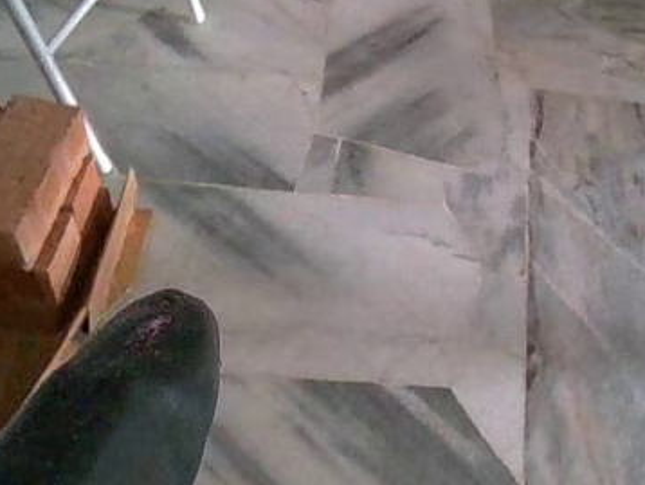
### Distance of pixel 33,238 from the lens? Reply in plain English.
Pixel 33,238 is at a depth of 0.825 m.

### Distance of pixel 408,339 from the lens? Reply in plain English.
Pixel 408,339 is at a depth of 0.962 m.

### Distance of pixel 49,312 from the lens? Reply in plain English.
Pixel 49,312 is at a depth of 0.891 m.

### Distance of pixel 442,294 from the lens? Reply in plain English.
Pixel 442,294 is at a depth of 1.012 m.

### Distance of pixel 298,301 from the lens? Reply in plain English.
Pixel 298,301 is at a depth of 0.991 m.

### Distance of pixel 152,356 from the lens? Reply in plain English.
Pixel 152,356 is at a depth of 0.082 m.

